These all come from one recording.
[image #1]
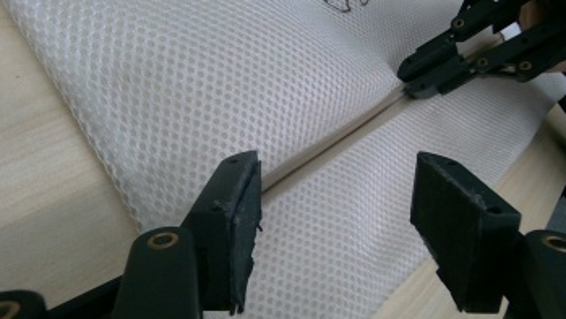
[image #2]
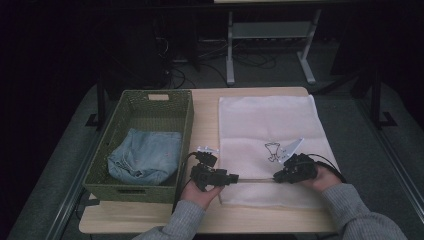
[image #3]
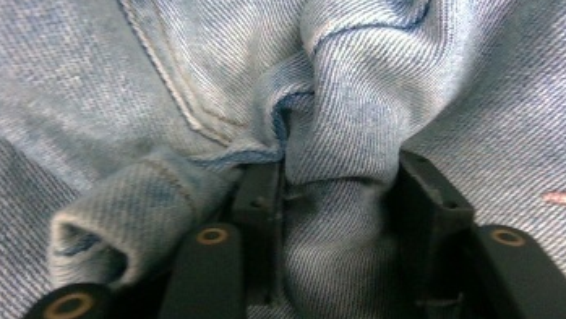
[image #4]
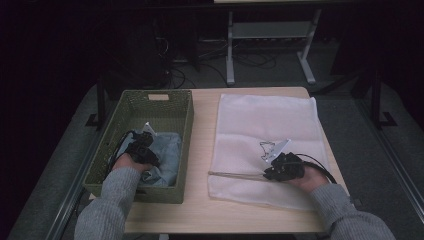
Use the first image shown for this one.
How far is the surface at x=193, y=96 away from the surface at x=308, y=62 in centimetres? About 6.9 centimetres.
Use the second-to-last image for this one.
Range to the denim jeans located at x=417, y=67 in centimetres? About 9.9 centimetres.
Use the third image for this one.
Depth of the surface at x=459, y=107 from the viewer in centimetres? 9.9 centimetres.
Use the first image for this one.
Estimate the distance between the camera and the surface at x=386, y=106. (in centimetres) 22.4 centimetres, roughly.
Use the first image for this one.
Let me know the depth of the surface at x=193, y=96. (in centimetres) I'd say 15.9 centimetres.
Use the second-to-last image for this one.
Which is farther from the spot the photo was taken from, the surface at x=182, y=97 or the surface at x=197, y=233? I think the surface at x=182, y=97.
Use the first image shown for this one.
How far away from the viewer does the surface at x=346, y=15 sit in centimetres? It's roughly 23.9 centimetres from the lens.
